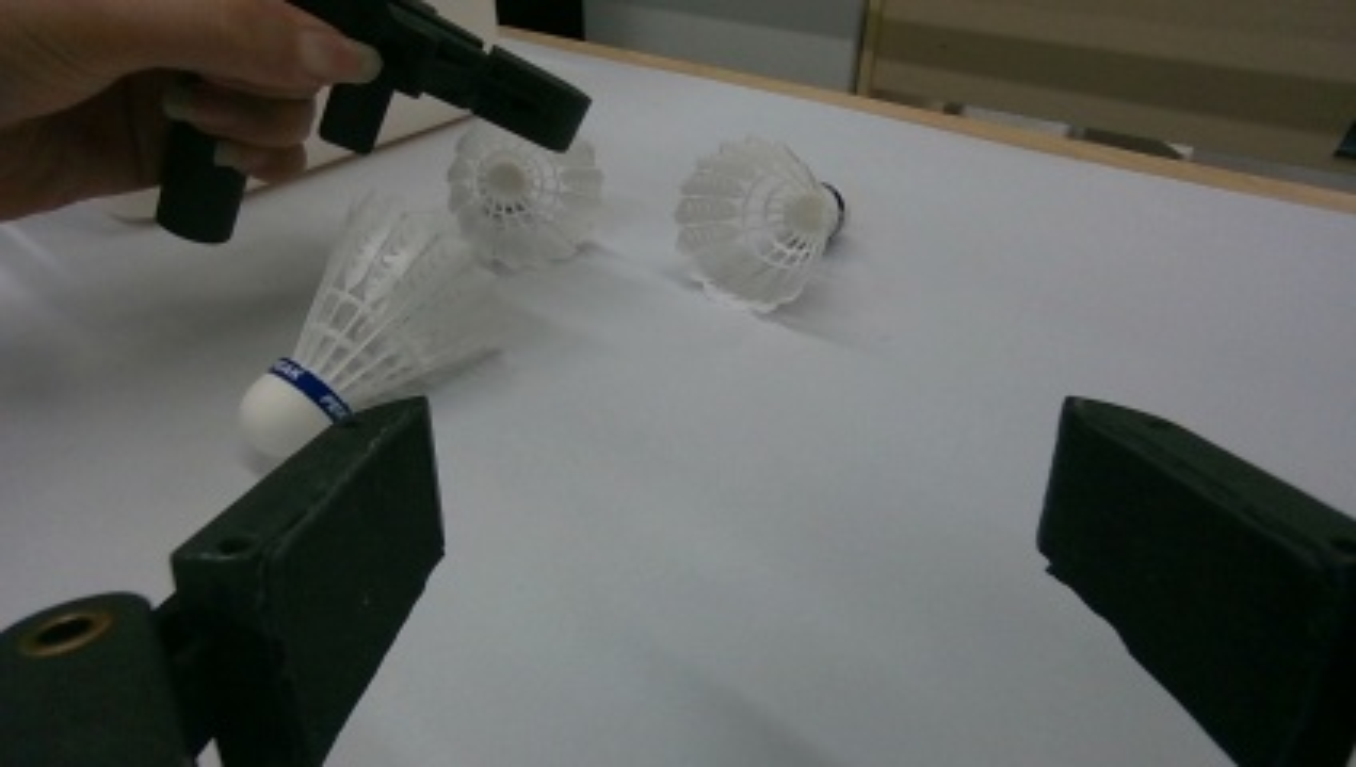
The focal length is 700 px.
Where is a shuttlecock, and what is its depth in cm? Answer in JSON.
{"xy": [759, 215], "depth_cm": 25.7}
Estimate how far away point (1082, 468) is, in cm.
8.6
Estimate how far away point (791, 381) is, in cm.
23.2
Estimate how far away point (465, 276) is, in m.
0.213
